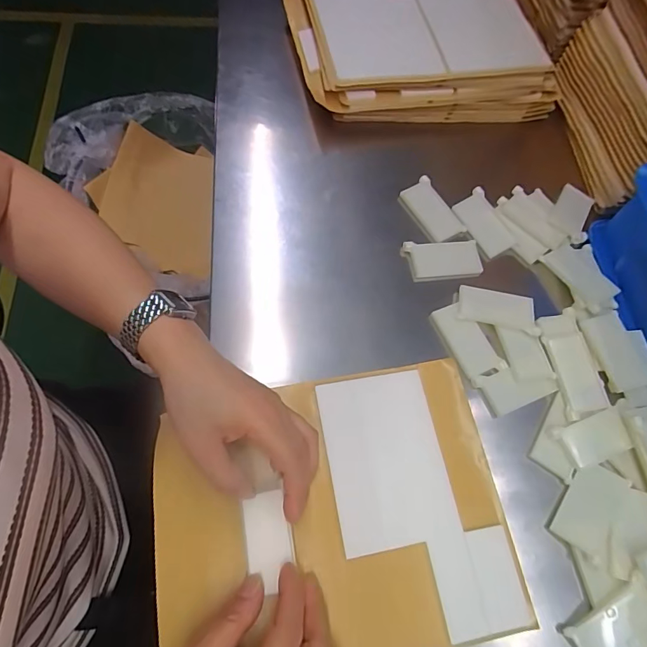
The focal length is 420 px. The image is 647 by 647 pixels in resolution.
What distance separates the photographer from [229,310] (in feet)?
1.32

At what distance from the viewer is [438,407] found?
14.91 inches

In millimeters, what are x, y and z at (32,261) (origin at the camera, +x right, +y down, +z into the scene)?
(-236, -50, 340)

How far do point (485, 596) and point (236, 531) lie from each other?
199 millimetres

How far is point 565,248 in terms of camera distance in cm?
44.8

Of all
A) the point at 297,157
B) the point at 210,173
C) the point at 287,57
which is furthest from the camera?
the point at 210,173

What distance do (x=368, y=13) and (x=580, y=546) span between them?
0.60 m

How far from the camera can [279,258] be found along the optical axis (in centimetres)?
42.8

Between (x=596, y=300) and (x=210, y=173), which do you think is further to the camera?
(x=210, y=173)

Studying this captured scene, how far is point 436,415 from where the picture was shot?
37.6cm

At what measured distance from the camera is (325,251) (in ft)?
1.42

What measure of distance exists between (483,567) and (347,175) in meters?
0.40

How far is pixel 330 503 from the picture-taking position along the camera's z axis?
0.34 metres

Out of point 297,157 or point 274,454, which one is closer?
point 274,454

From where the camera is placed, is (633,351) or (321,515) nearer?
(321,515)

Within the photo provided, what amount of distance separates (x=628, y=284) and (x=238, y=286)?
1.267 feet

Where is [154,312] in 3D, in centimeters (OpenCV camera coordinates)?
(-13.0, -0.9, 32.4)

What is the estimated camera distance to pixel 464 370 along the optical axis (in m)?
0.39

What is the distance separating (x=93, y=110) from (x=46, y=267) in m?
0.53

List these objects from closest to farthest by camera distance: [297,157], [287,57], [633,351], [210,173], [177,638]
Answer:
[177,638]
[633,351]
[297,157]
[287,57]
[210,173]

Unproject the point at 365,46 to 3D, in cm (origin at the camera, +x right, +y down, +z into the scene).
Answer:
(5.2, -34.8, 53.0)

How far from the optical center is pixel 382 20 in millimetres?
502

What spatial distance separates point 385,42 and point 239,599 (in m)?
0.59
